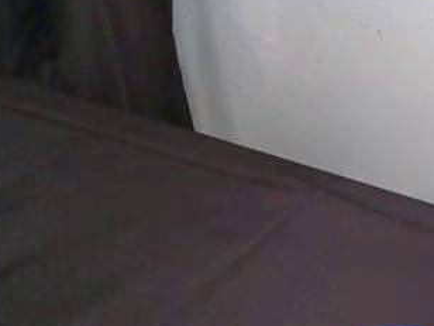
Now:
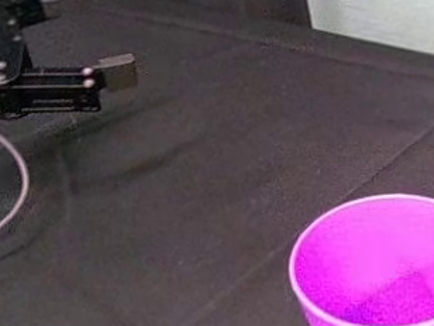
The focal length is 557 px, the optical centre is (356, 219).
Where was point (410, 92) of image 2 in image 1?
[249, 199]
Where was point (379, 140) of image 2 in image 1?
[209, 253]
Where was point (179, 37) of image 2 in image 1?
[42, 131]
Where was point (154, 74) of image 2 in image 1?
[8, 174]
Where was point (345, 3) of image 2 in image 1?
[227, 82]
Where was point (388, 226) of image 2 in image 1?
out of view
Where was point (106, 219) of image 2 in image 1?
out of view
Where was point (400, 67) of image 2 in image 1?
[246, 171]
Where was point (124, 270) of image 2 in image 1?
out of view
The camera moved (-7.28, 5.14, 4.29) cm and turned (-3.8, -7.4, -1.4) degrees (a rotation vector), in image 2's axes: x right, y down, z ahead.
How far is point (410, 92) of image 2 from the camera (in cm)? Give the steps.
Same point in image 1: (249, 199)
Lens distortion: small
Without the rotation = (249, 199) rotated by (3.8, 7.4, 1.4) degrees = (323, 161)
Parallax in x = 323 − 410 = -87 px
Pixels from centre = 323 − 356 = -33 px
Depth = (focal length × move right − pixels from centre × move ahead) / parallax = (557 × (-7.28) − (-33) × 4.29) / (-87) = (-4054.96 − (-141.57)) / (-87) = -3913.39 / (-87) = 45.0 cm
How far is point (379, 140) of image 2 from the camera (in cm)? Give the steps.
Same point in image 1: (209, 253)
Lens distortion: small
Without the rotation = (209, 253) rotated by (3.8, 7.4, 1.4) degrees = (284, 213)
Parallax in x = 284 − 379 = -95 px
Pixels from centre = 284 − 356 = -72 px
Depth = (focal length × move right − pixels from centre × move ahead) / parallax = (557 × (-7.28) − (-72) × 4.29) / (-95) = (-4054.96 − (-308.88)) / (-95) = -3746.08 / (-95) = 39.4 cm
